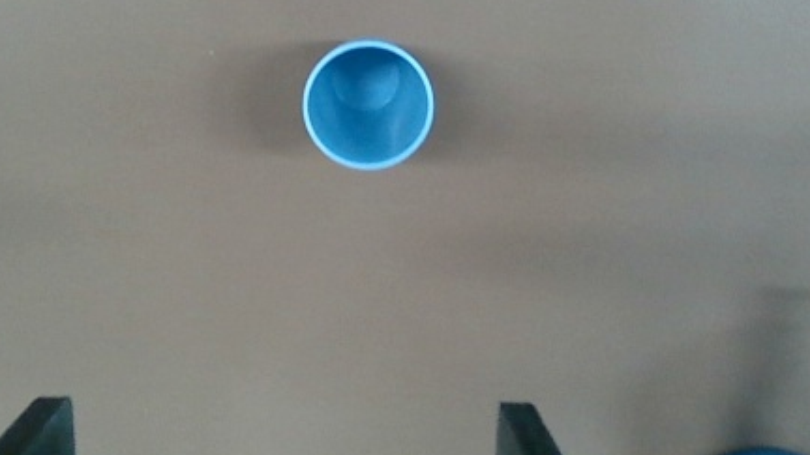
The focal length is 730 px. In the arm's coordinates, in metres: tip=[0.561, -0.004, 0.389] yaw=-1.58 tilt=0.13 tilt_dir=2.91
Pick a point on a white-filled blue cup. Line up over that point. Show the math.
White-filled blue cup: pixel (366, 96)
Spot straight below the gripper: (331, 132)
Error right in the picture ~ 0.024 m
Error up in the picture ~ 0.011 m
Picture right, in the arm's axes = (cos(yaw), sin(yaw)) = (cos(-1.58), sin(-1.58)) = (-0.009, -1.000)
Picture up, in the arm's axes = (-sin(yaw), cos(yaw)) = (1.000, -0.009)
Move = error right * picture right + error up * picture up = 0.024 * (-0.009, -1.000) + 0.011 * (1.000, -0.009) = (0.011, -0.024) m
New position = tip + move = (0.561, -0.004) + (0.011, -0.024) = (0.572, -0.028) m
Length of the move = sqrt(0.011**2 + (-0.024)**2) = 0.026 m
Lined up before moving (within 0.02 m)? 0.026 >= 0.02, so no
